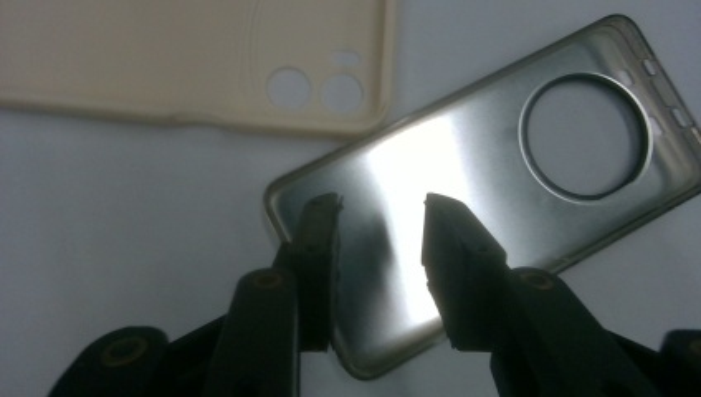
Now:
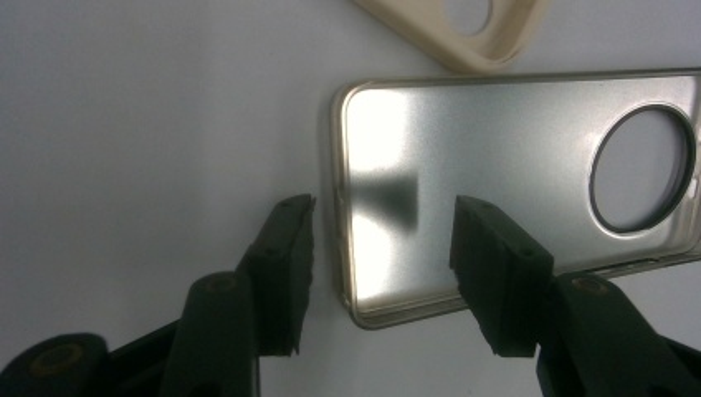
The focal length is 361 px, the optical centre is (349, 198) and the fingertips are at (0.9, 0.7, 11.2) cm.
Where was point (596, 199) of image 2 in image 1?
[552, 180]
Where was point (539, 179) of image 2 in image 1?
[482, 184]
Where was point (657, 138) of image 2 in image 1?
[584, 102]
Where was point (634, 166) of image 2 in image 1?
[575, 134]
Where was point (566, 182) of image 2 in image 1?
[510, 178]
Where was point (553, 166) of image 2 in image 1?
[489, 168]
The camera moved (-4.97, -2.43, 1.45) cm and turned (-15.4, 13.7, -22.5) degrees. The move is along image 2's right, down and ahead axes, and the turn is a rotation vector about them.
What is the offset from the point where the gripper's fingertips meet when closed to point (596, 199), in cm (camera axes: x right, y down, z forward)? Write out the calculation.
Match in image 1: (552, 180)
Lens distortion: small
Without the rotation = (552, 180) rotated by (15.4, -13.7, 22.5) degrees = (465, 147)
Shift in x = 465 - 596 = -131 px
Pixels from centre = 465 - 349 = 116 px
Depth = (focal length * move right - pixels from centre * move ahead) / shift = (361 * (-4.97) - 116 * 1.45) / (-131) = (-1794.17 - 168.2) / (-131) = -1962.37 / (-131) = 15.0 cm
Right of the camera = (x - centre x) * depth / focal length = (596 - 349) * 15.0 / 361 = 10.3 cm
Down from the camera = (y - centre y) * depth / focal length = (199 - 198) * 15.0 / 361 = 0.0 cm
From the fingertips = (right, down, depth) - fingertips = (10.3, 0.0, 15.0) - (0.9, 0.7, 11.2) = (9.4, -0.7, 3.8) cm
Would the fingertips close on that exact spot? no
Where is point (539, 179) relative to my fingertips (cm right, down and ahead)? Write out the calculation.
Match in image 1: (482, 184)
Lens distortion: small
Without the rotation = (482, 184) rotated by (15.4, -13.7, 22.5) degrees = (408, 124)
Shift in x = 408 - 539 = -131 px
Pixels from centre = 408 - 349 = 59 px
Depth = (focal length * move right - pixels from centre * move ahead) / shift = (361 * (-4.97) - 59 * 1.45) / (-131) = (-1794.17 - 85.55) / (-131) = -1879.72 / (-131) = 14.3 cm
Right of the camera = (x - centre x) * depth / focal length = (539 - 349) * 14.3 / 361 = 7.5 cm
Down from the camera = (y - centre y) * depth / focal length = (179 - 198) * 14.3 / 361 = -0.8 cm
From the fingertips = (right, down, depth) - fingertips = (7.5, -0.8, 14.3) - (0.9, 0.7, 11.2) = (6.6, -1.5, 3.1) cm
Would the fingertips close on that exact spot? no
